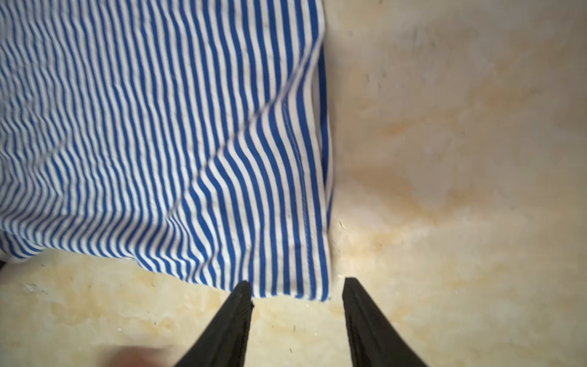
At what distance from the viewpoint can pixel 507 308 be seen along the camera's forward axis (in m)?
0.139

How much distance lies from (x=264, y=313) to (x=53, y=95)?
0.265 metres

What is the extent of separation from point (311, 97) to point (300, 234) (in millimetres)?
96

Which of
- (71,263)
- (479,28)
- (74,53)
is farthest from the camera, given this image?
(71,263)

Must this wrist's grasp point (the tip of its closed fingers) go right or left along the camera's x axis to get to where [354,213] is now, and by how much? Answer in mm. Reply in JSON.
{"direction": "right", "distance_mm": 44}

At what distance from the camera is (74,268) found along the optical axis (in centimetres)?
21.8

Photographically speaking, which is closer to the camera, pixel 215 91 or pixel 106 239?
pixel 215 91

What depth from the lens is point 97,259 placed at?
20.9 cm

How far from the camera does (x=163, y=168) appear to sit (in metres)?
0.177

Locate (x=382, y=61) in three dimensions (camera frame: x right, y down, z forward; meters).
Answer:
(0.058, -0.073, 0.135)

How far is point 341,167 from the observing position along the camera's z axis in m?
0.149

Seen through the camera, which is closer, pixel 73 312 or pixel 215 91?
pixel 215 91

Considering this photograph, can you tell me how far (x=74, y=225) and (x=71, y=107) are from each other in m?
0.105

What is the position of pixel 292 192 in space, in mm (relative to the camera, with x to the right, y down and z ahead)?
(-1, 8, 158)

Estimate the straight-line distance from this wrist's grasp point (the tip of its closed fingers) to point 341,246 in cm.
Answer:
7.1

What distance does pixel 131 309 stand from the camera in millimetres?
209

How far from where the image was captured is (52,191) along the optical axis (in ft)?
0.673

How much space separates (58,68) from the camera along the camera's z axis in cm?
18.2

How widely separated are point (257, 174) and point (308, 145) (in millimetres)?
45

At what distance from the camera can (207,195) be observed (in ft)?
0.564

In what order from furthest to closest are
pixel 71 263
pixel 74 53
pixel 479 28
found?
pixel 71 263 > pixel 74 53 > pixel 479 28

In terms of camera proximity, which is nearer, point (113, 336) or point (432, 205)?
point (432, 205)

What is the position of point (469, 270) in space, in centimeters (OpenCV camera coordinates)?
(12.0, 5.6, 14.0)

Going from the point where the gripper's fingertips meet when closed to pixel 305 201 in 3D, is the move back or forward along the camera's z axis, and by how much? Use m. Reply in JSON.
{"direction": "forward", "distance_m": 0.062}

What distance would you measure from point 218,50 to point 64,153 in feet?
0.586

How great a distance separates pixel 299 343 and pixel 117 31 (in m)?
0.283

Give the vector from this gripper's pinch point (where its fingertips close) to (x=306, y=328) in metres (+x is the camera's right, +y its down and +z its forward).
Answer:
(0.010, 0.063, 0.076)
